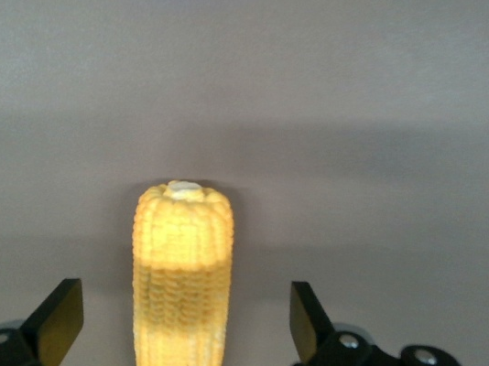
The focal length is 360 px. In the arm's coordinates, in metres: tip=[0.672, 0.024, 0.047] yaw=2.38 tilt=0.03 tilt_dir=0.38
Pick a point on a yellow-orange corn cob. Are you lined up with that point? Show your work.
Yellow-orange corn cob: pixel (183, 227)
Going straight down, the gripper lands at: (189, 288)
Offset right in the picture: about -0.002 m
Offset up in the picture: about 0.030 m
Picture right, in the arm's axes = (cos(yaw), sin(yaw)) = (cos(2.38), sin(2.38)) = (-0.724, 0.690)
Picture up, in the arm's axes = (-sin(yaw), cos(yaw)) = (-0.690, -0.724)
Move = offset right * picture right + offset up * picture up = -0.002 * (-0.724, 0.690) + 0.030 * (-0.690, -0.724) = (-0.019, -0.023) m
Goal = tip + move = (0.672, 0.024) + (-0.019, -0.023) = (0.653, 0.001) m
Length of the move = sqrt((-0.019)^2 + (-0.023)^2) = 0.030 m
Lined up (within 0.02 m)? 0.030 >= 0.02, so no
